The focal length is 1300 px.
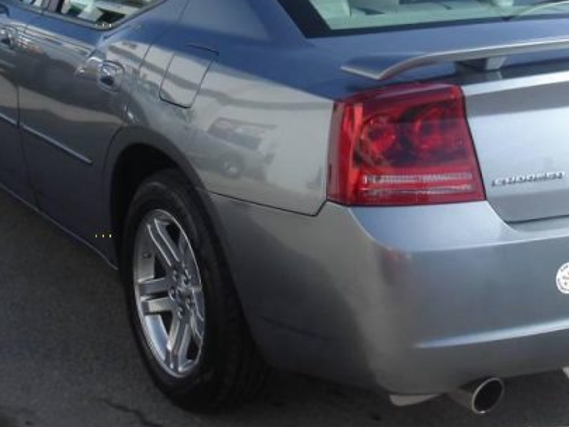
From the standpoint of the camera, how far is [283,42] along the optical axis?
3.87m

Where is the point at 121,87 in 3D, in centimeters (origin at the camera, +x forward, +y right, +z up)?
(436, -54, 42)

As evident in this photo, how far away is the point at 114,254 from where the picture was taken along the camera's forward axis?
4653mm

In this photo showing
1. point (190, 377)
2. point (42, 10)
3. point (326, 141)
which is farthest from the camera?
point (42, 10)

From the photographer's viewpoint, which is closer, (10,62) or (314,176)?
(314,176)

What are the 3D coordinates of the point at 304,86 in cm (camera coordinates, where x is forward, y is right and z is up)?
(363, 5, 36)

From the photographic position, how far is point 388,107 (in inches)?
135

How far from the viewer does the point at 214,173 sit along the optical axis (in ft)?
12.6

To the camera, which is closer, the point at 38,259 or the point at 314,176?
the point at 314,176

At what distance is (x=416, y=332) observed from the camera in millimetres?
3414

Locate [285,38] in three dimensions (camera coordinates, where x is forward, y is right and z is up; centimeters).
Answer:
(389, 0, 52)

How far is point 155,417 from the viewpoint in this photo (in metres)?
4.22

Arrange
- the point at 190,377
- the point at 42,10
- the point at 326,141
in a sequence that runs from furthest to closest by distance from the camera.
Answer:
the point at 42,10 → the point at 190,377 → the point at 326,141

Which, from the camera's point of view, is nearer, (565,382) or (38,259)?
(565,382)

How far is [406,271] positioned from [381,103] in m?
0.45

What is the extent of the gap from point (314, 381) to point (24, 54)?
1.77 meters

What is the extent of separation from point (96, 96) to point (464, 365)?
174 cm

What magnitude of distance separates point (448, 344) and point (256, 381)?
82cm

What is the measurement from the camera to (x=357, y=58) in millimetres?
3651

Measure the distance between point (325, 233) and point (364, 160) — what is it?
22 centimetres

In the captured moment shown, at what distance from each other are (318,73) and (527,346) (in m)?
0.95

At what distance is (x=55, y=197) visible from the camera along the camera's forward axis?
5060mm

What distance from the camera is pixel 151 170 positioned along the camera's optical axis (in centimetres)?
441
